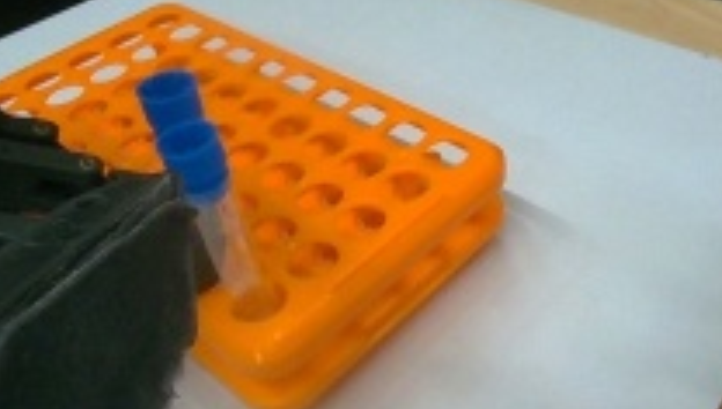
How far does the camera sit from pixel column 282, row 36?
A: 483 mm B: 968 mm C: 1938 mm D: 3881 mm
Answer:
A: 483 mm
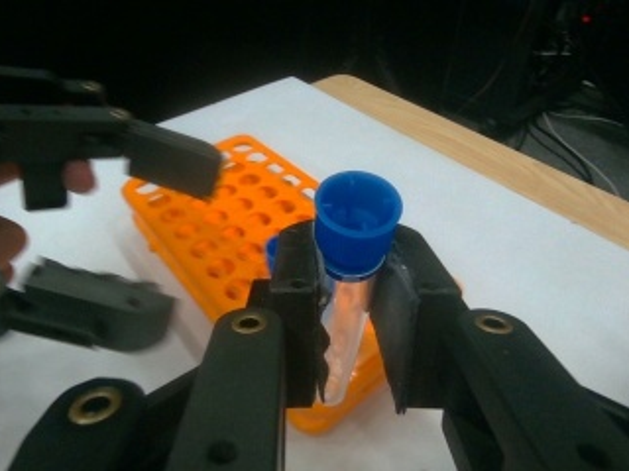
How far does the camera sit from pixel column 122, row 171?
A: 430 mm B: 262 mm C: 704 mm
Answer:
A: 430 mm
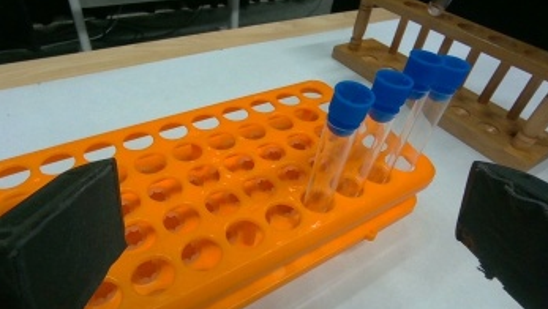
How far does the camera sit from pixel column 506, row 185?
A: 18 mm B: 37 mm C: 9 mm D: 75 mm
Answer:
D: 75 mm
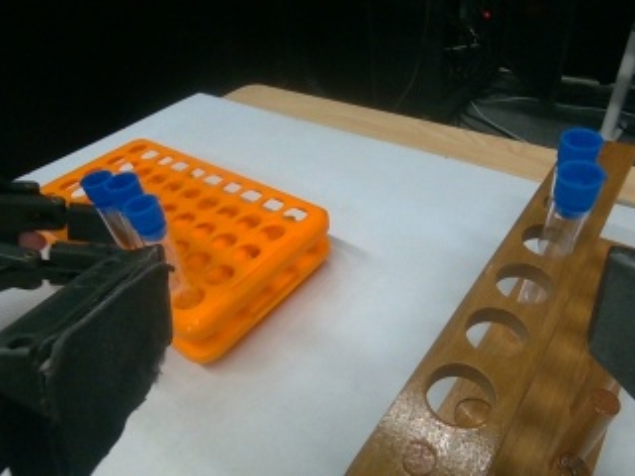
How far does the camera sit from pixel column 409, row 92?
A: 1550 mm B: 2700 mm C: 4701 mm
Answer:
A: 1550 mm
